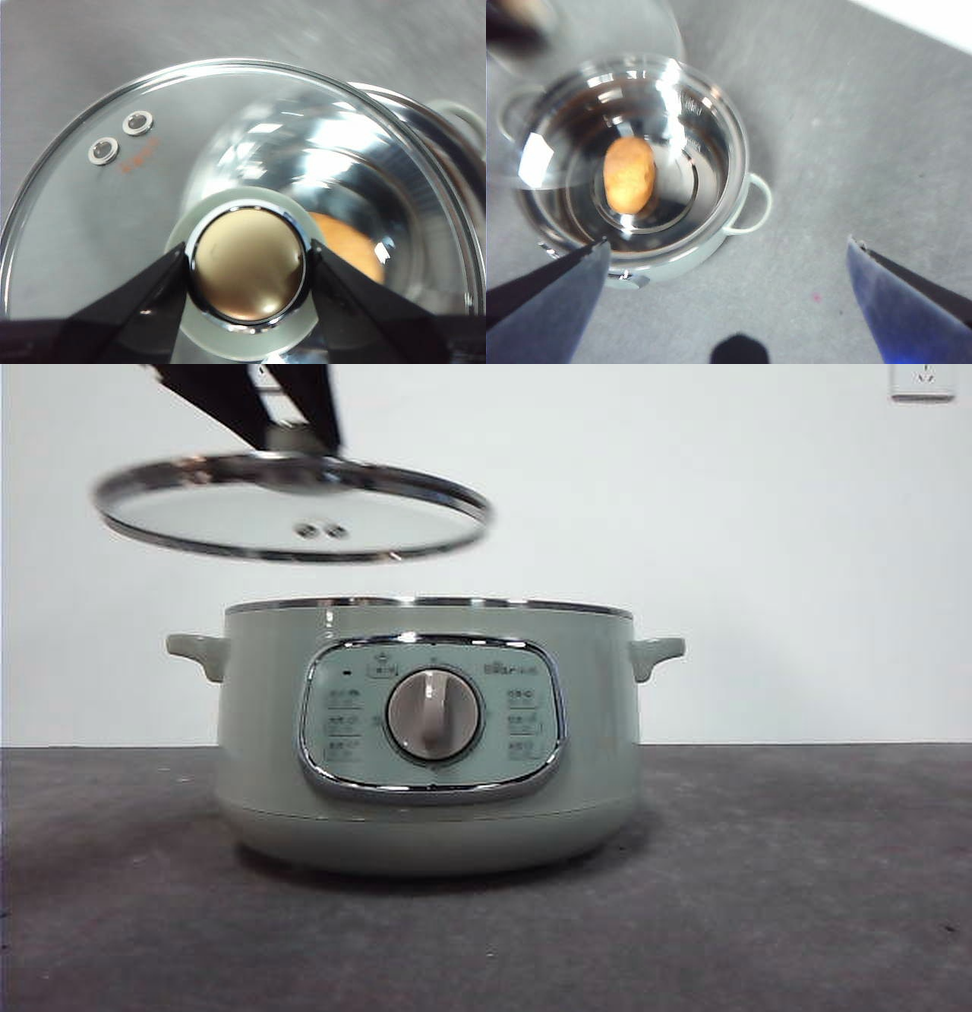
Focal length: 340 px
How far is it from the surface at column 471, row 296 over to the surface at column 299, row 287 (centimeters)? Round it. Reply in plain English.
Around 10 centimeters, point to point.

How far from the camera would you say the surface at column 68, row 260 is (centimeters)? Round it. Reply in plain English.
Around 17 centimeters.

What distance separates the surface at column 116, row 337 from the surface at column 253, row 223 (centimeters)? Round it. Reply in plain English.
5 centimeters

When you look at this photo, can you tell me which of the two, the surface at column 411, row 81 or the surface at column 253, row 223, is positioned farther away from the camera that took it? Reply in plain English.
The surface at column 411, row 81 is more distant.

